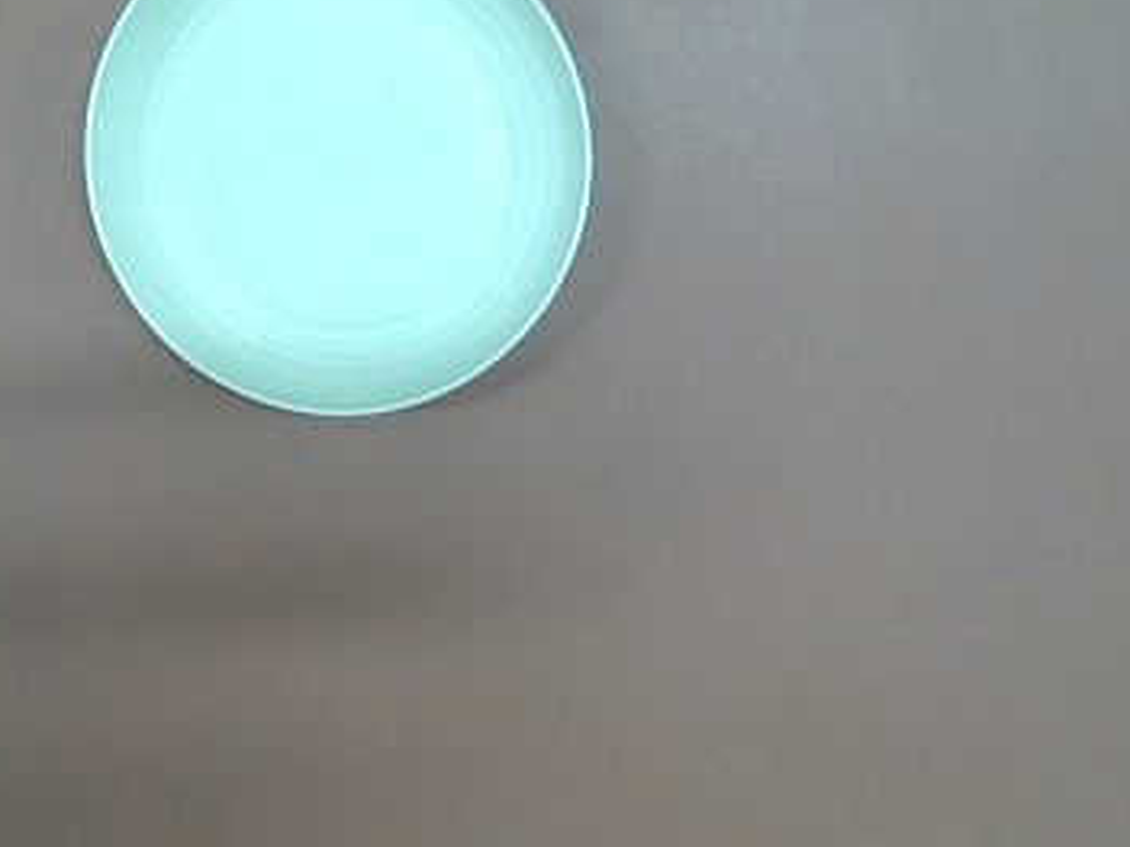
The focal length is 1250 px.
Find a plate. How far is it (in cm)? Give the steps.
Position in the image: (339, 156)
Opposite edges: (88, 154), (590, 154)
Size in the image = 590 - 88 = 502 px
True size ≈ 22.4 cm
Depth = focal length × true size / size in the image = 1250 × 22.4 / 502 = 55.8 cm
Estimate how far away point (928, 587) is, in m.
0.609
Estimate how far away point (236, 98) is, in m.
0.561
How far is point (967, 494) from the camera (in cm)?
59.8
